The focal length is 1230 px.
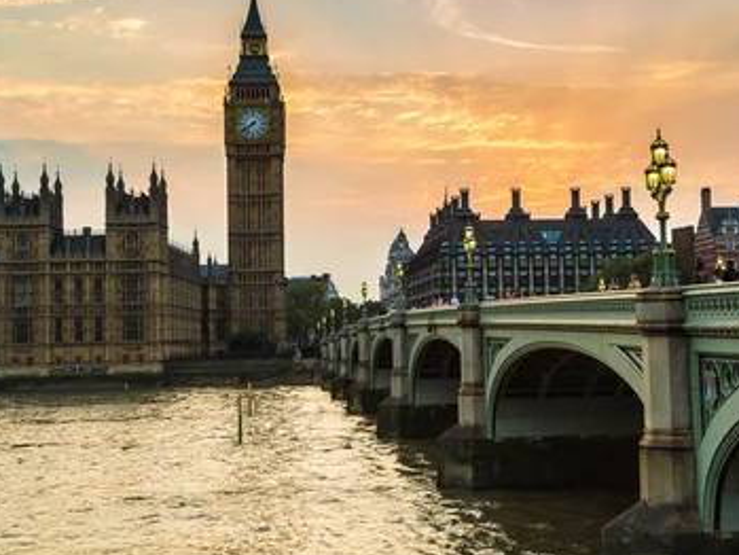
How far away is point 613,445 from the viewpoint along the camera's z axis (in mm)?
37034

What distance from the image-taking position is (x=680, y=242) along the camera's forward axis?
75.5 ft

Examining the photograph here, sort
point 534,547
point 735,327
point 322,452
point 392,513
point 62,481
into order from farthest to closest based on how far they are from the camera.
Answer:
point 322,452, point 62,481, point 392,513, point 534,547, point 735,327

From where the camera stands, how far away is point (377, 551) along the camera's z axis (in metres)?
28.1

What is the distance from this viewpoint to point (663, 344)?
20012 millimetres

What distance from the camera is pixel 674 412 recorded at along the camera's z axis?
19.9 meters

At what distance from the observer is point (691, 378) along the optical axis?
1991cm

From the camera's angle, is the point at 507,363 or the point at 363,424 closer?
the point at 507,363

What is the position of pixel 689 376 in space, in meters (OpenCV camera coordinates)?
(5.22, 1.61, 19.94)

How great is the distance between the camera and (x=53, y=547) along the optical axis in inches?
1169

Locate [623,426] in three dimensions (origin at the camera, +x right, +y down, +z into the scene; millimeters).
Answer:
(7849, 4615, 37820)

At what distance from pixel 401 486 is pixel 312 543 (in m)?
9.91

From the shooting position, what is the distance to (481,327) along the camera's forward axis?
3951cm

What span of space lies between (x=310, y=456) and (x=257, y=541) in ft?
61.8

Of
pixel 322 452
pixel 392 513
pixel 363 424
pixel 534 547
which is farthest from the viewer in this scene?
pixel 363 424

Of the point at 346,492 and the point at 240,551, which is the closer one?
the point at 240,551

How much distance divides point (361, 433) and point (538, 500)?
25129mm

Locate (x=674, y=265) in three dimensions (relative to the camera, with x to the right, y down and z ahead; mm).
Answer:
(5323, -201, 21301)

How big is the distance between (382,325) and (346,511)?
34.0 meters

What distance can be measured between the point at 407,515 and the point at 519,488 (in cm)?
507

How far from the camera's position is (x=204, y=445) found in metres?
54.0

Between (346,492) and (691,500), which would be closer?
(691,500)

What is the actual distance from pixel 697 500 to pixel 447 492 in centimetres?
1778
